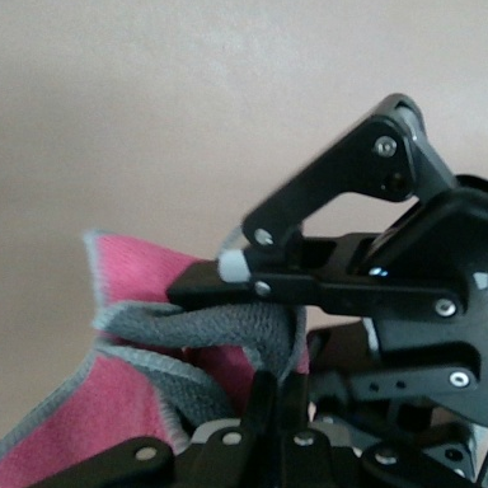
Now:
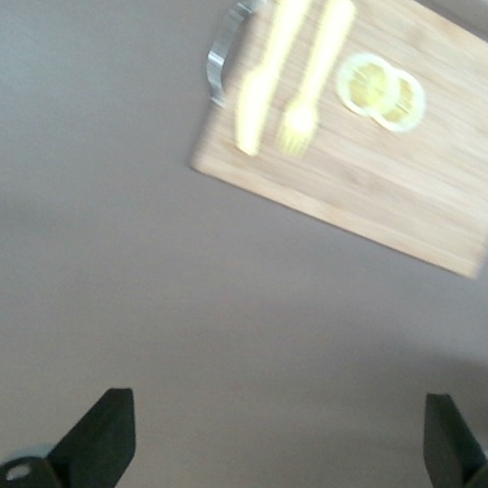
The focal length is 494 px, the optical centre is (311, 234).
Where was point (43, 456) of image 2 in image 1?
on the gripper
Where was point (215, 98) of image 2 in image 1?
out of view
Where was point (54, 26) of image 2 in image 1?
out of view
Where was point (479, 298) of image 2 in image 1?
out of view
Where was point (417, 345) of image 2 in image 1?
[43, 53]
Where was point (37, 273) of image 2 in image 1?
out of view
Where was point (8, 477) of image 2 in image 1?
on the gripper
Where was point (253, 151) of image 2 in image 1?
out of view
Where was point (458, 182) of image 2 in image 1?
out of view
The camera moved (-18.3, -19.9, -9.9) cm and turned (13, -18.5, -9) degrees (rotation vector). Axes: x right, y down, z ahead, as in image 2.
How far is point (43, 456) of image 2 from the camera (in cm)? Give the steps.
In image 1: it moves with the camera, so can't triangulate
Depth by eye ~ 11.6 cm
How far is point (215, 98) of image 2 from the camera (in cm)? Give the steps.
In image 1: out of view, so can't triangulate
Depth by eye ~ 47.0 cm
